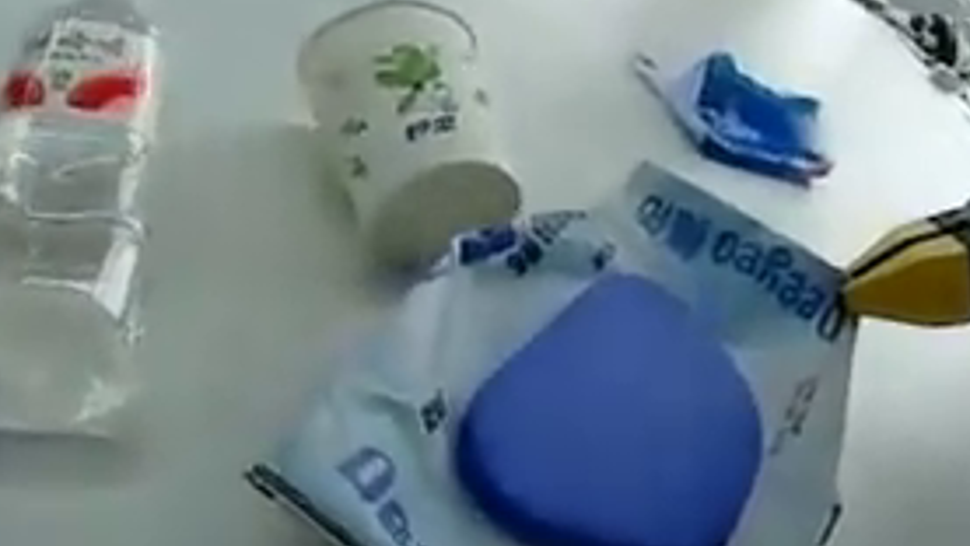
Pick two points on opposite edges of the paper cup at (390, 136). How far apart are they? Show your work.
Real span: about 5.9 cm
Endpoints: (323, 158), (487, 106)
Span in the image = sqrt((487 - 323)^2 + (158 - 106)^2) = 172 px
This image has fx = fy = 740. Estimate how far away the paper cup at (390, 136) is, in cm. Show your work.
Distance = focal length * real span / span in the image = 740 * 5.9 / 172 = 25.4 cm
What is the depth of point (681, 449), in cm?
18.1
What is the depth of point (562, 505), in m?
0.15
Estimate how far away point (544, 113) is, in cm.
38.4
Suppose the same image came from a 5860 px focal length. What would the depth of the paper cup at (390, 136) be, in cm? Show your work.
Distance = focal length * real span / span in the image = 5860 * 5.9 / 172 = 201.0 cm
